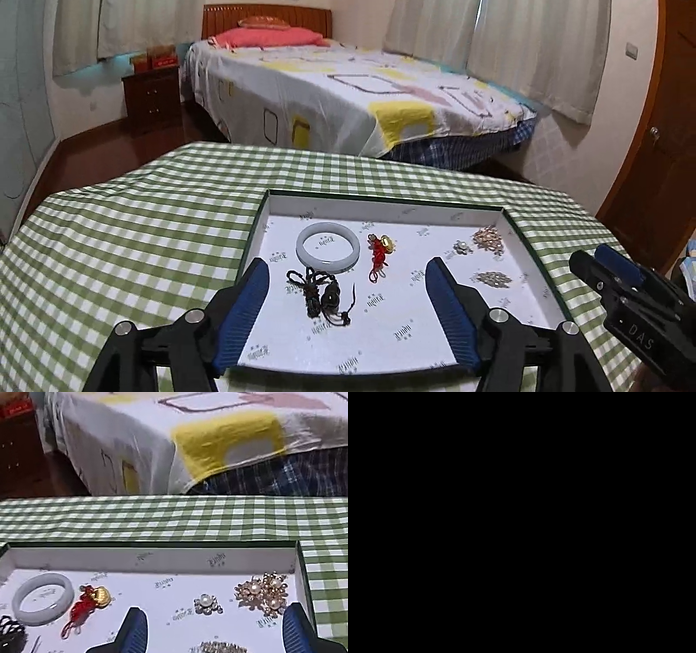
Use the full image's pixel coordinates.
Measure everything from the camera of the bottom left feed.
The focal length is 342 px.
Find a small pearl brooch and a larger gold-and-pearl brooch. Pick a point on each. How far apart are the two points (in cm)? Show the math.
Small pearl brooch: at (209, 603), depth ≈ 28.7 cm
Larger gold-and-pearl brooch: at (267, 595), depth ≈ 28.8 cm
Offset in the image plane ≈ 5.0 cm
Depth offset = 28.8 − 28.7 = 0.1 cm
Distance = √(offset in the image plane² + depth offset²) = √(5.0² + 0.1²) = 5.0 cm
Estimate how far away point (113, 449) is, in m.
0.767
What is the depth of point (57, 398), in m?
1.684
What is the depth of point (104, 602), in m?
0.298
